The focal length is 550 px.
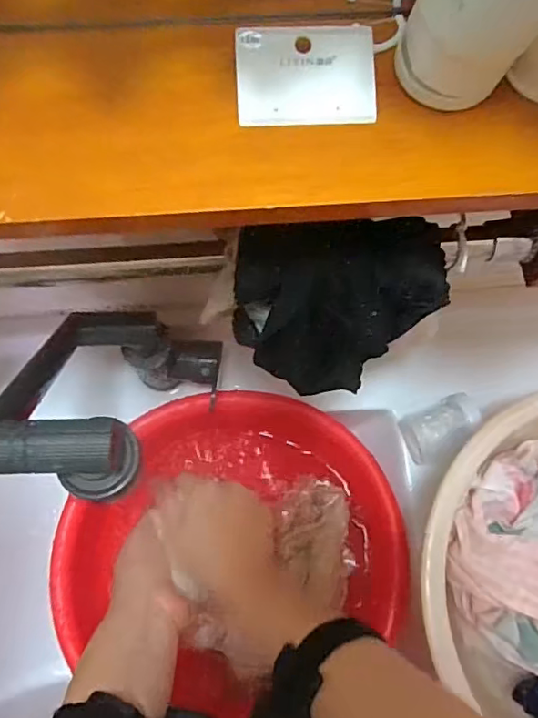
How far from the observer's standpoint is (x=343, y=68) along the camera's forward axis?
21.7cm

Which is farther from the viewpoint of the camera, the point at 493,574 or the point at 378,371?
the point at 378,371

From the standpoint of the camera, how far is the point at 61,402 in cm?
54.6

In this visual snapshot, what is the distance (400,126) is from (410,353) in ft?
1.278

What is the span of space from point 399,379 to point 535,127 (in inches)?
15.16

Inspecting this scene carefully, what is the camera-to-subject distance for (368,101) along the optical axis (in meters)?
0.217

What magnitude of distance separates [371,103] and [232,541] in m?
0.342

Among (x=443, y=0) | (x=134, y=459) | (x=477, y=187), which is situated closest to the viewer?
(x=443, y=0)

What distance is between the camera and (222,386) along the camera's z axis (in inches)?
22.69

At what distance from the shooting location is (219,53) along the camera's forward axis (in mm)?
230

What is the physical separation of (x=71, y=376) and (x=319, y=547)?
31.7cm

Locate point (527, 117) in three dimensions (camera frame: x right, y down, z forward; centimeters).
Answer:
(10.2, -9.5, 22.0)

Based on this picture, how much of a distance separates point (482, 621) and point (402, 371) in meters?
0.245

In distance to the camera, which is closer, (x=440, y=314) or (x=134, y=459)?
(x=134, y=459)

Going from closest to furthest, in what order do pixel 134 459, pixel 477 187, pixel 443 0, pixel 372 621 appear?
1. pixel 443 0
2. pixel 477 187
3. pixel 134 459
4. pixel 372 621

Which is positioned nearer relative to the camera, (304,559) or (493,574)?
(493,574)

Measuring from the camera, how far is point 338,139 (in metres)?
0.215

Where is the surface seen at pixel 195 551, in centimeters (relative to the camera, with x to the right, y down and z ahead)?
(-6.0, 15.8, 44.3)

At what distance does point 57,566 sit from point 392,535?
0.327 metres

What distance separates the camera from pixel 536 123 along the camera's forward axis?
0.720 ft

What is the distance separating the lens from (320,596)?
22.20 inches

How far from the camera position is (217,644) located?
0.549 meters

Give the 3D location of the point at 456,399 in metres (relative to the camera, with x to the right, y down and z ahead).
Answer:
(0.188, 0.041, 0.551)
